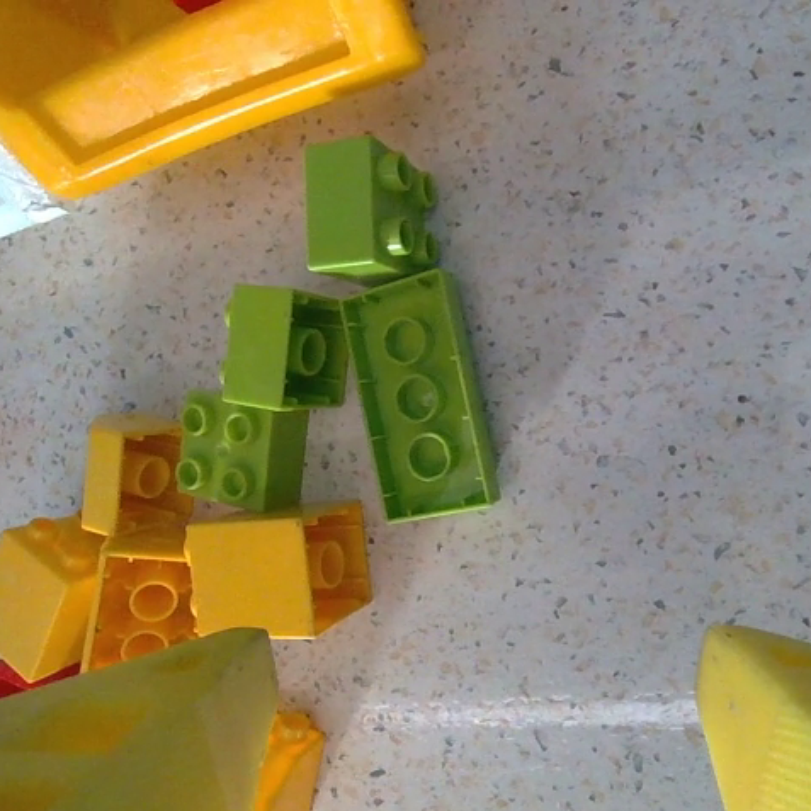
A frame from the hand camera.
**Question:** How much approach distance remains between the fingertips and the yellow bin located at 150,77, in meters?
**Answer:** 0.120 meters

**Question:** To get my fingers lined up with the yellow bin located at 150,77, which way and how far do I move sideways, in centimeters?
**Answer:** Left by 8.5 centimeters

